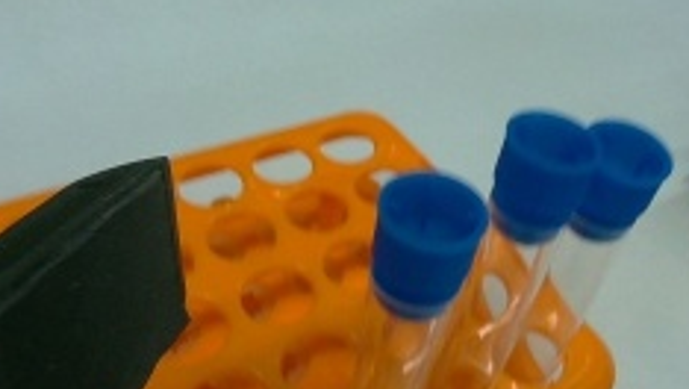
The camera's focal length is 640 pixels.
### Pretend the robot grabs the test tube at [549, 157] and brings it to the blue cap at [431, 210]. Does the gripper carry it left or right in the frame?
left

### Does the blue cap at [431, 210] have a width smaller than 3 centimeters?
yes

